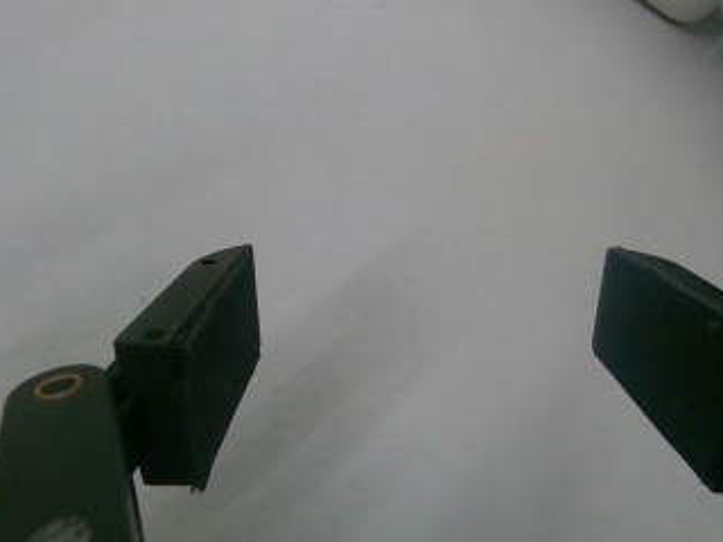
depth of the spot at pixel (267, 254) (cm) = 16.7
depth of the spot at pixel (75, 235) (cm) = 15.5
depth of the spot at pixel (236, 226) (cm) = 16.9
depth of the spot at pixel (371, 516) (cm) = 13.5
depth of the spot at pixel (30, 396) (cm) = 6.5
